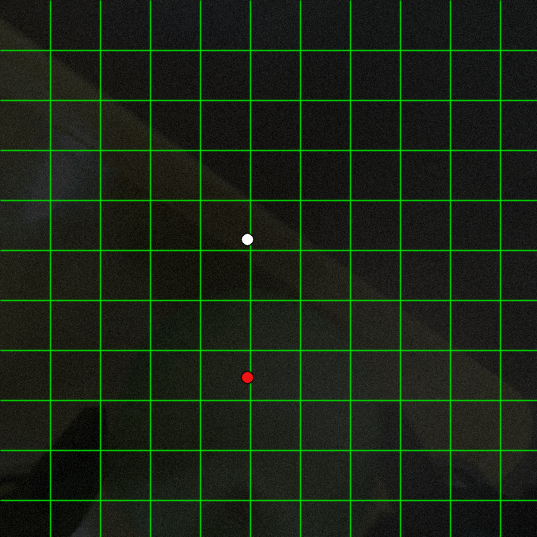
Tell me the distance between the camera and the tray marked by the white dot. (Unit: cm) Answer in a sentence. The distance between the camera and the tray marked by the white dot comes out to 12.6 cm.
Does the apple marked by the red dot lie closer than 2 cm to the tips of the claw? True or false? False.
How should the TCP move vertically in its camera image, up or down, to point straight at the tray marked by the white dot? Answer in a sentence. The gripper, to aim squarely at the tray marked by the white dot, must move in the image up.
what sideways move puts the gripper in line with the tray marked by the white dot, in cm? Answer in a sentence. The sideways correction needed to align the end effector with the tray marked by the white dot is 0.3 cm to the right.
